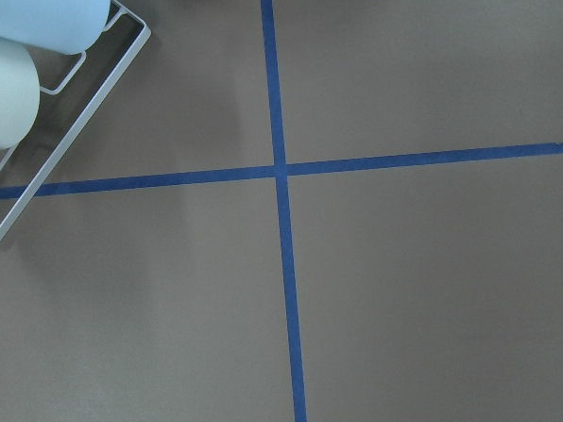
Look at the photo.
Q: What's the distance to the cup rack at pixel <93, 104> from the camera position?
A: 36.6 centimetres
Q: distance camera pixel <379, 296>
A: 37.4 centimetres
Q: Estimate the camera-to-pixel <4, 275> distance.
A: 37.3 centimetres
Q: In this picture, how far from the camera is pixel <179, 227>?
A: 37.4 centimetres
